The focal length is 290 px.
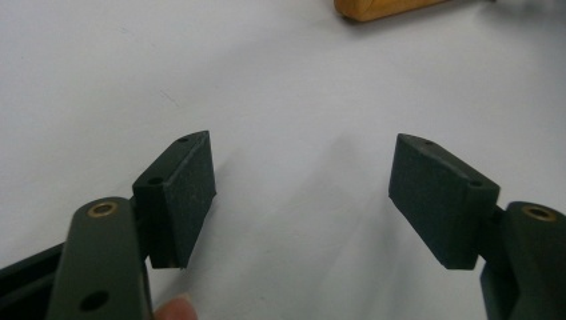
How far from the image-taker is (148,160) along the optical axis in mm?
113

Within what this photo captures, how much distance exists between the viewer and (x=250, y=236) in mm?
105

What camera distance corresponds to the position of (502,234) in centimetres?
6.2

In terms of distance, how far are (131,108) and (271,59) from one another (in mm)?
69

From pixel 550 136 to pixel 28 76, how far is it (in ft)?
0.807

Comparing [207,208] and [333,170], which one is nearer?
[207,208]

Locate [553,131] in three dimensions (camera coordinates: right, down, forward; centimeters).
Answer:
(13.8, -1.5, 14.7)

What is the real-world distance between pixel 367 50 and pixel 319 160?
7.5cm

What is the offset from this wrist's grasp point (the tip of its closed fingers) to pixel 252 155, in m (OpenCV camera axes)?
(-0.017, 0.003, 0.012)

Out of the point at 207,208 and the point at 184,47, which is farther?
the point at 184,47

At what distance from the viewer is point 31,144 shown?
110 mm

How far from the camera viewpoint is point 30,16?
137mm

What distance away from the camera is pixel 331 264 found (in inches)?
4.11

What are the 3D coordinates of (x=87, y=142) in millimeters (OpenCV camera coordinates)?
(-77, -7, 113)

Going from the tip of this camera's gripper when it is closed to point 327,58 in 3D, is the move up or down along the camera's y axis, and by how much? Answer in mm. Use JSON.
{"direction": "up", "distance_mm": 48}

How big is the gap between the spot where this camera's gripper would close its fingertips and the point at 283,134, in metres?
0.020

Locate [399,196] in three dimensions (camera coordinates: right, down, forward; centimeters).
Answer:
(3.8, 1.2, 9.4)

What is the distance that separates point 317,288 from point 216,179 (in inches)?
2.14

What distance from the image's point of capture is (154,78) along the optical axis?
130mm

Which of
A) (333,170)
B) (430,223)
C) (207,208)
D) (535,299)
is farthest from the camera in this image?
(333,170)

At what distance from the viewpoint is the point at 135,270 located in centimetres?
5.2

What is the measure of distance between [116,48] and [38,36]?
0.115 ft

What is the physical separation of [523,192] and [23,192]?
0.201 meters

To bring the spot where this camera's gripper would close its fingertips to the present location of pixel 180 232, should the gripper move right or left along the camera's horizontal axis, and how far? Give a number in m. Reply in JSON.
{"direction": "left", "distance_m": 0.031}

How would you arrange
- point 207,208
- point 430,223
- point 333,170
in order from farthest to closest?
1. point 333,170
2. point 207,208
3. point 430,223

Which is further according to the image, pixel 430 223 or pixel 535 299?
pixel 430 223

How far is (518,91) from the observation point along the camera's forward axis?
0.515ft
